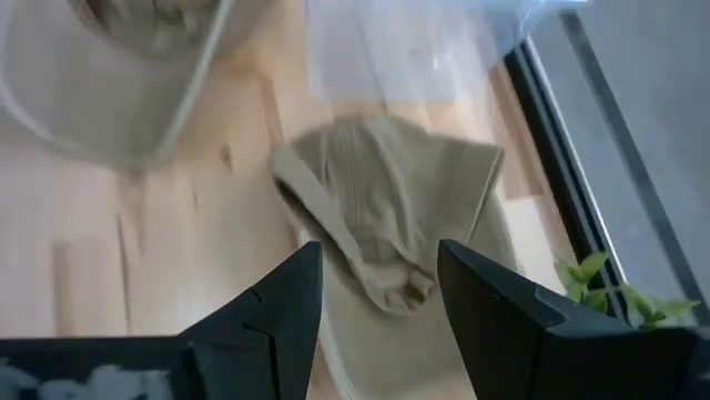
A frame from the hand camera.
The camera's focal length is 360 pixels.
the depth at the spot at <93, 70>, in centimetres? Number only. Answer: 27.7
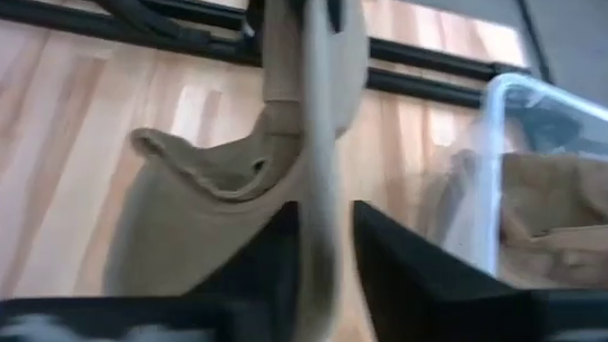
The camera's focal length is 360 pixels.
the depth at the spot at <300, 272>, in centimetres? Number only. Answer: 9.5
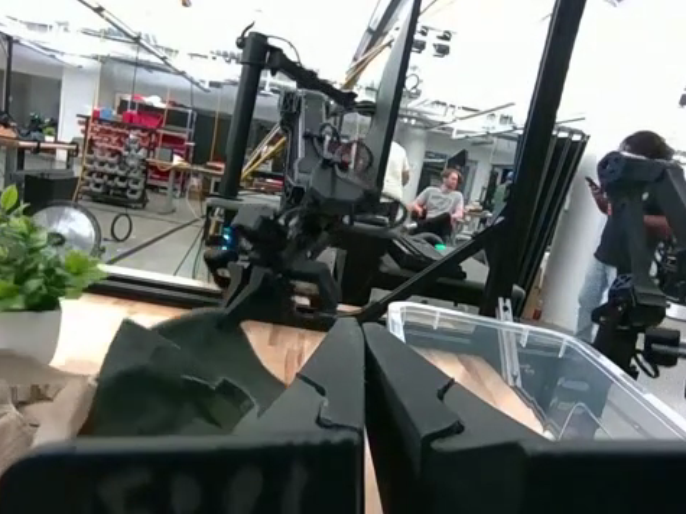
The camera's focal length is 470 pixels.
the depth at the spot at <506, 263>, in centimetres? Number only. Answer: 73.5
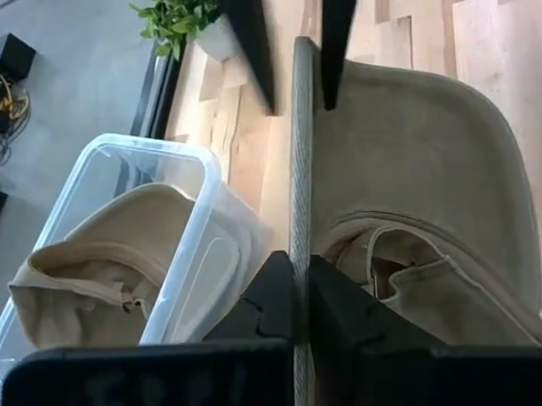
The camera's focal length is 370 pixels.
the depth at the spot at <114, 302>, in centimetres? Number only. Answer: 34.3
